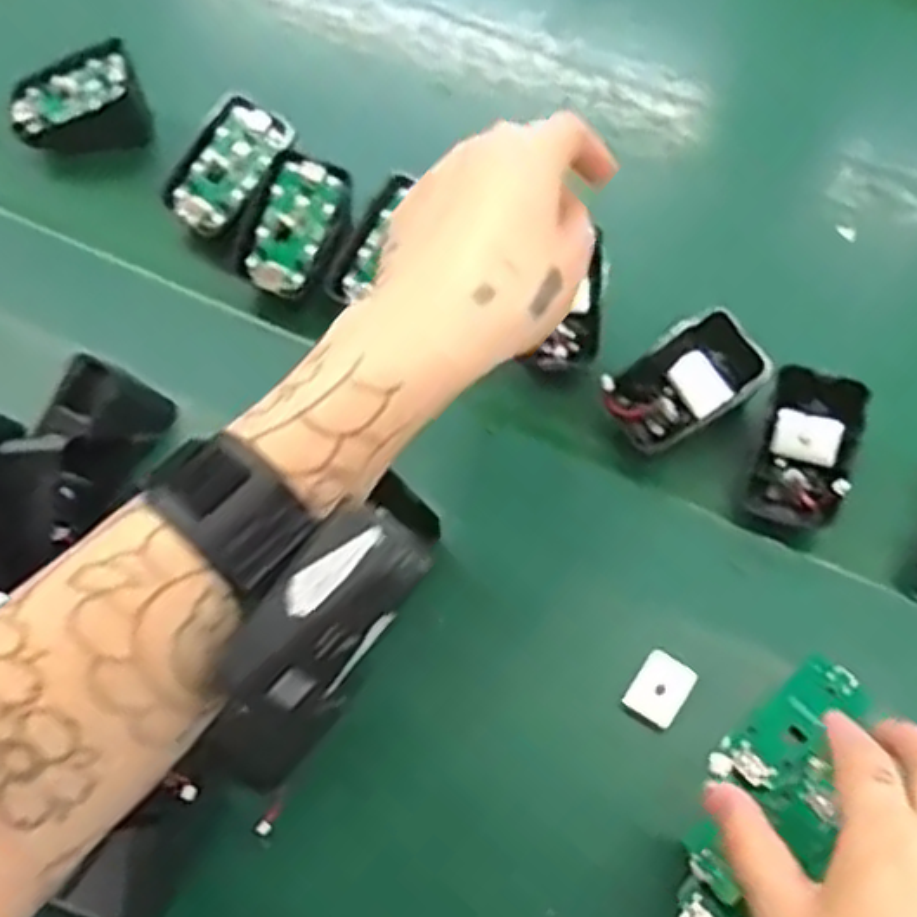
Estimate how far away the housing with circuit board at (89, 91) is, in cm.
55.3
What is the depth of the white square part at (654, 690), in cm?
44.0
